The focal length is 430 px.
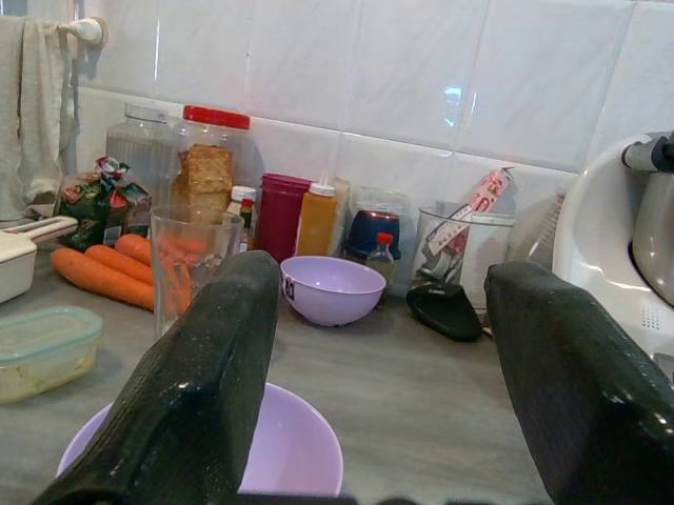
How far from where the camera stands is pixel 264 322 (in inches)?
3.15

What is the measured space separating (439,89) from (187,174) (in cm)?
41.2

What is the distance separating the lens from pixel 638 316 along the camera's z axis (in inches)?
16.07

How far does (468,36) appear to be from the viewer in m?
0.640

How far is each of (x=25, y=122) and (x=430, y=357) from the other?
0.843 meters

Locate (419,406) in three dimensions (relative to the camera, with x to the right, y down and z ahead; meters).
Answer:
(0.080, 0.155, 0.413)

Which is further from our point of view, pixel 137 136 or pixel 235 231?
pixel 137 136

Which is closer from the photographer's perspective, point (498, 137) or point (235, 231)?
point (235, 231)

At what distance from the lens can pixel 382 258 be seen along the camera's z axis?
0.628m

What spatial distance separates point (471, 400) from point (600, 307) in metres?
0.405

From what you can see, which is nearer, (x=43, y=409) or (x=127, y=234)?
(x=43, y=409)

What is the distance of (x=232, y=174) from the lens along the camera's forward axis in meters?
0.683

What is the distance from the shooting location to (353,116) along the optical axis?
0.706 metres

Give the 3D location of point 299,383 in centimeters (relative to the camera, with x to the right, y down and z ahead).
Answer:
(-3.6, 13.3, 41.6)

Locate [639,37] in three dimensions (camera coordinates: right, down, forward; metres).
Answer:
(0.417, -0.287, 0.587)

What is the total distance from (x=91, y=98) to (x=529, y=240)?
832 mm

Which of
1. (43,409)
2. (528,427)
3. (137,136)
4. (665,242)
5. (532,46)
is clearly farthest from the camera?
(137,136)

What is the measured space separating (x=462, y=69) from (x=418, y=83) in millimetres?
68

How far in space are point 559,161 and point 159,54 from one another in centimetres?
70.5

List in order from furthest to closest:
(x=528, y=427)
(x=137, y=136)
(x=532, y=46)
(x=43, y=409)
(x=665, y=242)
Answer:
(x=137, y=136), (x=532, y=46), (x=665, y=242), (x=43, y=409), (x=528, y=427)

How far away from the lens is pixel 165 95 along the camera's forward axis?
30.90 inches

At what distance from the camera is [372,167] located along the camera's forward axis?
711 millimetres

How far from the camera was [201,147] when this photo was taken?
0.661 metres
